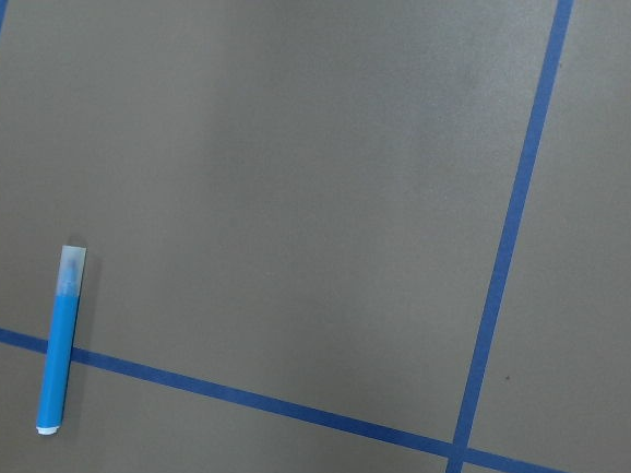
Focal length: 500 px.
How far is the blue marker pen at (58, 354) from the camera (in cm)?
34.7
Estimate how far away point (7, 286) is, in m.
0.37
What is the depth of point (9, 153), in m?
0.37
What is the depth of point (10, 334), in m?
0.36
